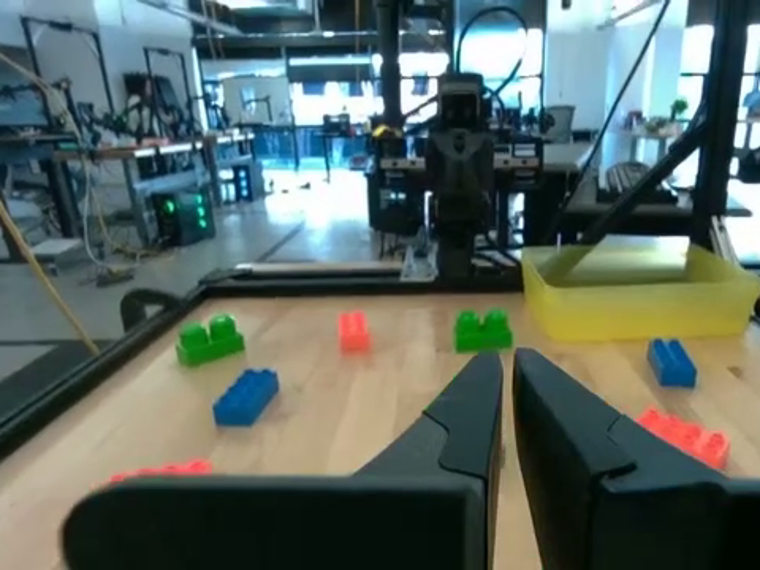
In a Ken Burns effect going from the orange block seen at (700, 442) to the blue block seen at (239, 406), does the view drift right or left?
Left
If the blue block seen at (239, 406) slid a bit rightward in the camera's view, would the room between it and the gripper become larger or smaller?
Smaller
